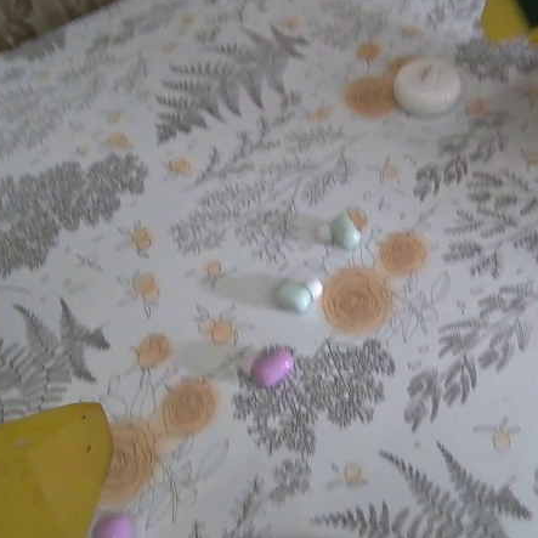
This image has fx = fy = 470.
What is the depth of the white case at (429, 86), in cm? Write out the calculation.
Real span ~ 4.8 cm
Endpoints: (394, 86), (460, 86)
Span in the image = 460 - 394 = 66 px
Depth = focal length * real span / span in the image = 470 * 4.8 / 66 = 34.2 cm
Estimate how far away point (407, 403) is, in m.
0.240
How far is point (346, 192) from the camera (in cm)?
31.5
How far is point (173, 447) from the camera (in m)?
0.234
